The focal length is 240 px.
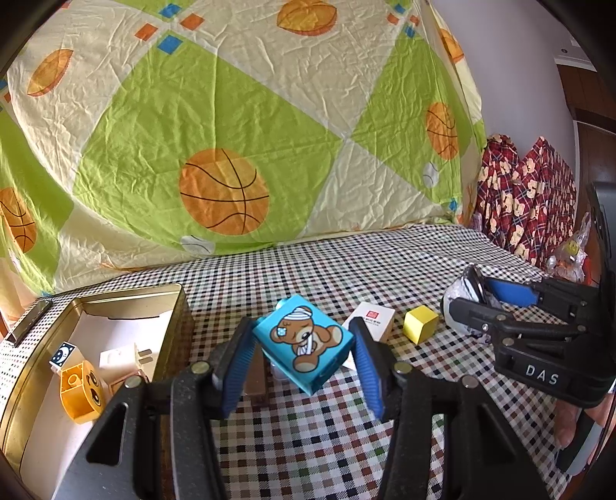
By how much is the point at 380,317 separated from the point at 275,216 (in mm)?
270

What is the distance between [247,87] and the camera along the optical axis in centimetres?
30.9

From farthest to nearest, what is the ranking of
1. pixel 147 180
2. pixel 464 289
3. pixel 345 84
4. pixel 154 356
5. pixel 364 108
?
pixel 364 108 → pixel 345 84 → pixel 147 180 → pixel 154 356 → pixel 464 289

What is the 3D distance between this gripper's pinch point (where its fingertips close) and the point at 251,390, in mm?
76

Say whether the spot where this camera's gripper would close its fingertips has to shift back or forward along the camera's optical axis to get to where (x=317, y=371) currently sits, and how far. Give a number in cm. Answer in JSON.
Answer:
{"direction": "back", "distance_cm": 3.9}

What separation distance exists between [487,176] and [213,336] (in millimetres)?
858

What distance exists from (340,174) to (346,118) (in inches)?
4.50

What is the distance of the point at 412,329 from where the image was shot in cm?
21.4

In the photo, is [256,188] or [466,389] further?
[256,188]

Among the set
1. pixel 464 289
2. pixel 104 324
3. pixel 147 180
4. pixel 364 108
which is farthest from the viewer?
pixel 364 108

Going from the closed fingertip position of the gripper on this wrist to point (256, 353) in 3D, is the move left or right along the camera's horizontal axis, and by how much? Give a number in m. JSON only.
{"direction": "left", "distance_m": 0.038}

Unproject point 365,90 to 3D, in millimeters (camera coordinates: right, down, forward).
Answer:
(131, -349, 371)

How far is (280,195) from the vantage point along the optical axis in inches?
15.92

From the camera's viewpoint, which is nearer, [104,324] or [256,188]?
[104,324]

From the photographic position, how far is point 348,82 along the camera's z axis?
0.355m

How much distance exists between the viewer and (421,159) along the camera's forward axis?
468mm

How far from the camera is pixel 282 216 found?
42.1cm

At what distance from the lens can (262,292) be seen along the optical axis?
32.4 cm

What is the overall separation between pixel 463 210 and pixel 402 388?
26.39 inches

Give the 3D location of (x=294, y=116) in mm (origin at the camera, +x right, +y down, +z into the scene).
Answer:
(-11, -257, 356)

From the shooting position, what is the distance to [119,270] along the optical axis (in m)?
0.375

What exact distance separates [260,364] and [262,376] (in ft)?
0.044

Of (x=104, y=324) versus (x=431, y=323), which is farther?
(x=104, y=324)

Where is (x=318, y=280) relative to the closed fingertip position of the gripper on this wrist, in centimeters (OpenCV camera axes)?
(2.5, -0.9, 21.7)

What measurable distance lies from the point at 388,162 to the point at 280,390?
1.537 ft

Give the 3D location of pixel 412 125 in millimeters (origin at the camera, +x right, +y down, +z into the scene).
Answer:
(255, -317, 429)

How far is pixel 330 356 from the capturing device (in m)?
0.095
